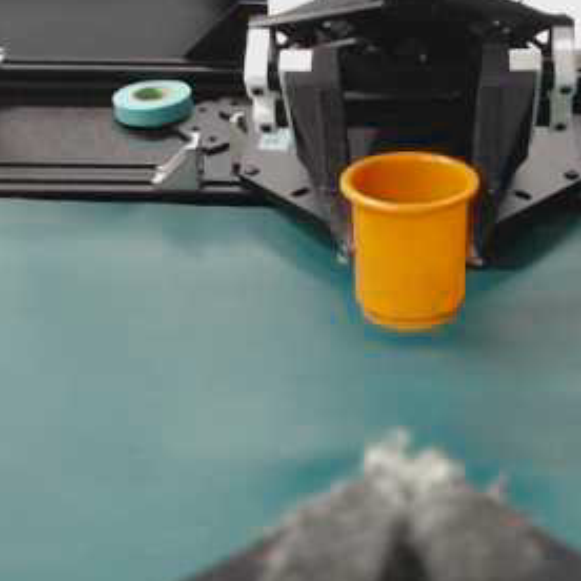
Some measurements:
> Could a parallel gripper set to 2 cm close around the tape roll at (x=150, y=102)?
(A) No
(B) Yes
A
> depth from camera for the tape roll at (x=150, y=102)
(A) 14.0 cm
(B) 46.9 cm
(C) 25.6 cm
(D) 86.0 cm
D
